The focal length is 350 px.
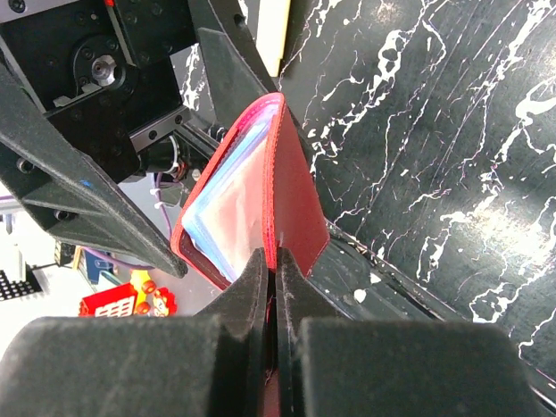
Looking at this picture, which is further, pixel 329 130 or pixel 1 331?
pixel 1 331

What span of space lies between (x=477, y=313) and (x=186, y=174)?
1.442 ft

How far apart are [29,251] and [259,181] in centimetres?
107.9

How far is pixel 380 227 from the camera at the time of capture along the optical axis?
360mm

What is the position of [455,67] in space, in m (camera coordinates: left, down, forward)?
(-0.150, -0.119, 0.294)

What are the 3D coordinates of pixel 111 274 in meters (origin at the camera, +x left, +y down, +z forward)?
(0.374, 0.148, 0.778)

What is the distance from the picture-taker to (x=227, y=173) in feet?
0.449

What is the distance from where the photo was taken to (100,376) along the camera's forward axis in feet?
0.099

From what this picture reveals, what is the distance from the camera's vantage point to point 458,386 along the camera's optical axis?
0.030 meters

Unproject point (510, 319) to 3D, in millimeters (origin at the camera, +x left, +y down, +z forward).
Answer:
(-197, 94, 293)

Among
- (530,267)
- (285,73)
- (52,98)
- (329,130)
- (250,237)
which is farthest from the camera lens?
(285,73)

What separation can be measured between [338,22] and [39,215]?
0.326m

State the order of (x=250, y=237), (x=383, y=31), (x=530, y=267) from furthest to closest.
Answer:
(x=383, y=31), (x=530, y=267), (x=250, y=237)

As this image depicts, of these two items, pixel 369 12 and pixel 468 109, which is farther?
pixel 369 12

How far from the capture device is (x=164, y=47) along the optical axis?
18.1 cm

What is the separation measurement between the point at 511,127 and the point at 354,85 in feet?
0.486

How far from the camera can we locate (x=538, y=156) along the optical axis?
10.46 inches

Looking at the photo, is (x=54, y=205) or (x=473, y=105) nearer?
(x=54, y=205)

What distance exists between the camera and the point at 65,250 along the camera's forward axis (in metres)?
0.978

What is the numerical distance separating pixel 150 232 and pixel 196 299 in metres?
0.501

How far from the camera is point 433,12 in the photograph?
0.300 metres

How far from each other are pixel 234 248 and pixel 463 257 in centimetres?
25.6

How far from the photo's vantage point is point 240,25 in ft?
0.596
